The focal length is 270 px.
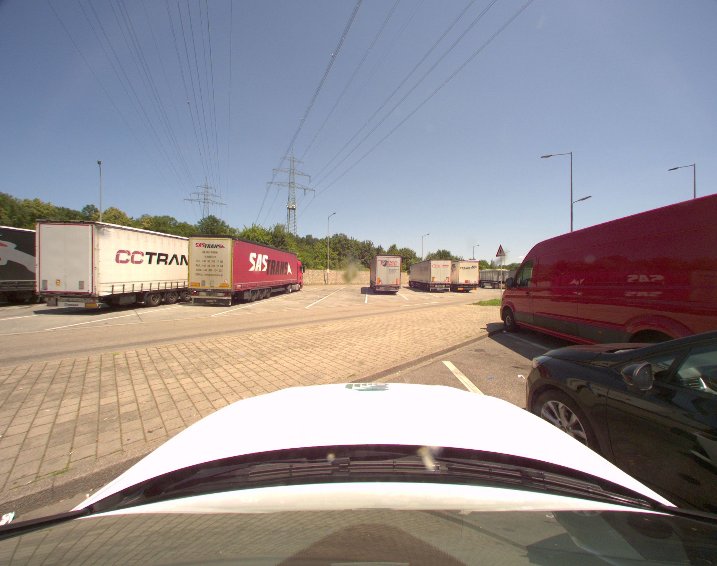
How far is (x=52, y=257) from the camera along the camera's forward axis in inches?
451

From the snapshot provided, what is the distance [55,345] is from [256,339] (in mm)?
4980

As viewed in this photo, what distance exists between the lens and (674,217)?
3.50 meters

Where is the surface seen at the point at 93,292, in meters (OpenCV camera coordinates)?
(-11.52, 0.47, 11.46)

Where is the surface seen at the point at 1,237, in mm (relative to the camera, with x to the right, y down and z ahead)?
(-17407, -2075, 12891)

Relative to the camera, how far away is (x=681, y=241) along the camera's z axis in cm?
339

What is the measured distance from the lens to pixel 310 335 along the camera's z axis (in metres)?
6.82

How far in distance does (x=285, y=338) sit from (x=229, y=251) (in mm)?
10395

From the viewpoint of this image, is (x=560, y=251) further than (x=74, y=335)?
No

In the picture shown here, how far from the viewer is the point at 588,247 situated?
495 centimetres

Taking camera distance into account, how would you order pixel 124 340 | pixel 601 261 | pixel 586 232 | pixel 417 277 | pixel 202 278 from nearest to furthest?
pixel 601 261 → pixel 586 232 → pixel 124 340 → pixel 202 278 → pixel 417 277

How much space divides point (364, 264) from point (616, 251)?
55.9 m

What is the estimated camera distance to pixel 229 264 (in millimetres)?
14783

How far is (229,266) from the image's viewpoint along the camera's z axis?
14691 millimetres

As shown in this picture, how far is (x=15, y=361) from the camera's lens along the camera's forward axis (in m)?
5.07

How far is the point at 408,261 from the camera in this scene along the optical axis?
7070 centimetres

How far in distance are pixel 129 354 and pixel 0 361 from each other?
8.20ft

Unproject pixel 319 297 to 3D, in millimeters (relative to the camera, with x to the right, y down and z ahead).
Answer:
(-3787, 1335, 22851)

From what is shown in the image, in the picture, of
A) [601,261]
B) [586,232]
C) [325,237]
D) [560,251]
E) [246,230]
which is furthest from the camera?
[325,237]

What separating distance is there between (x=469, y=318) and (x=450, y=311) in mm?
1985

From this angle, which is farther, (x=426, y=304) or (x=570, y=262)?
(x=426, y=304)

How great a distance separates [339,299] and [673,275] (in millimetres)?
18943

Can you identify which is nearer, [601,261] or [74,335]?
[601,261]
